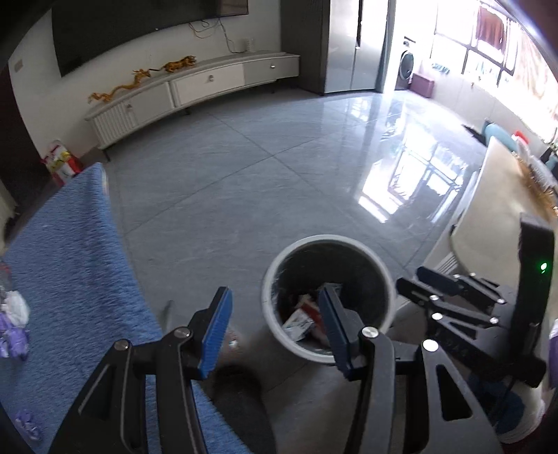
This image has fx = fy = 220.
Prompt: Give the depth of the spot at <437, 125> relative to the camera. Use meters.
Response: 1.513 meters.

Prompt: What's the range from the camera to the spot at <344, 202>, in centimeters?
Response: 83.1 centimeters.

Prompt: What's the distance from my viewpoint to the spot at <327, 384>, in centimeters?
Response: 45.5 centimeters.

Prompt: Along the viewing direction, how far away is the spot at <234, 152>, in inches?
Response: 41.1 inches.

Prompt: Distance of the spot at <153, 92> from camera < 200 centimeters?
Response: Yep.

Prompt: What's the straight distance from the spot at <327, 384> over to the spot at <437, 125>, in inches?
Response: 94.1 inches.

